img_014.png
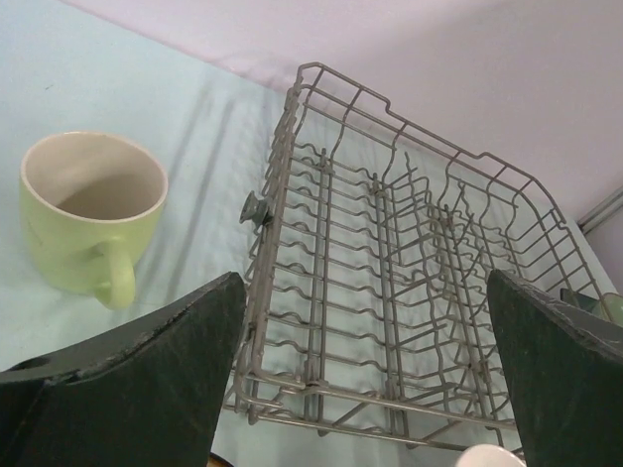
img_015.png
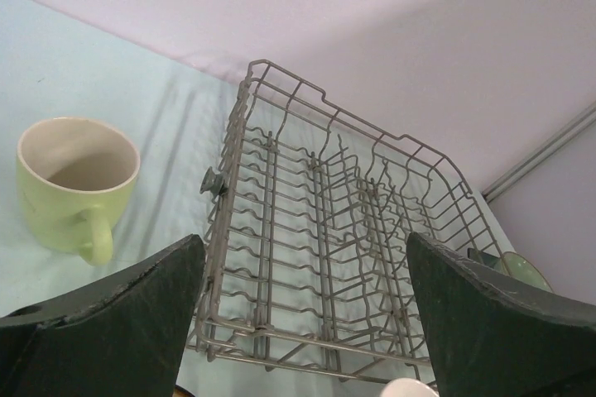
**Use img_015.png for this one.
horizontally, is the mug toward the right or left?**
left

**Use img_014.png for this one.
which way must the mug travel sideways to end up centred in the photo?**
right

